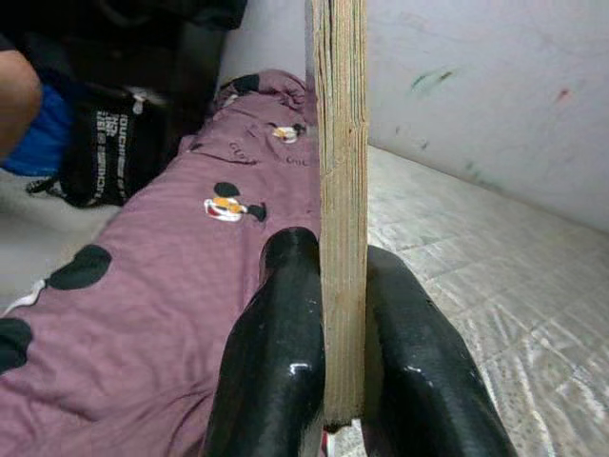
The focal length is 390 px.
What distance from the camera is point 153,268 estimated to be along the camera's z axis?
0.562 metres

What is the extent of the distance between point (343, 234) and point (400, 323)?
0.019 m

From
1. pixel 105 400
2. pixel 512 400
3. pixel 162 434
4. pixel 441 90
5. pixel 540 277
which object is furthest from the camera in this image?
pixel 441 90

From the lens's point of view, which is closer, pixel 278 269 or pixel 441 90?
pixel 278 269

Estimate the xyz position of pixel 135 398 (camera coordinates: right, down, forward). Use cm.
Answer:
(-17.4, 17.4, 39.2)

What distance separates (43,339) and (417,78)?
50.93 inches

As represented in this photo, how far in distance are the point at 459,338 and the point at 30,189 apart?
1480mm

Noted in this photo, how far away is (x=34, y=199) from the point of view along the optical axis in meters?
1.206

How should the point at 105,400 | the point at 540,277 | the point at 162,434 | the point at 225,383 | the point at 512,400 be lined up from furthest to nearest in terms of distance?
the point at 540,277 → the point at 512,400 → the point at 105,400 → the point at 162,434 → the point at 225,383

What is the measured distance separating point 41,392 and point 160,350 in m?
0.116

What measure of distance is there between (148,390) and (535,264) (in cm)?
102.2

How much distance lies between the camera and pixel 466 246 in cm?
100.5

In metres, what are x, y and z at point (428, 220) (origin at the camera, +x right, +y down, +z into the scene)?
(0.333, -0.018, 1.056)

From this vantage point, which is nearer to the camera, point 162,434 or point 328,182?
point 328,182

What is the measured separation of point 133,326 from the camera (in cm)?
46.2

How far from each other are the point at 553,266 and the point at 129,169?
128.8cm

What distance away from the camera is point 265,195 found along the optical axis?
84.1 centimetres

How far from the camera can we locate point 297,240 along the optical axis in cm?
8.4

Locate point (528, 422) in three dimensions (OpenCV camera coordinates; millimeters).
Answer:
(339, 298, 588)

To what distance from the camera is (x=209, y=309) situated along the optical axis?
1.747 feet

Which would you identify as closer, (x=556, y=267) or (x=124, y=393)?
(x=124, y=393)

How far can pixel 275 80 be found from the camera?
131.1cm

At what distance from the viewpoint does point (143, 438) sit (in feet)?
1.047
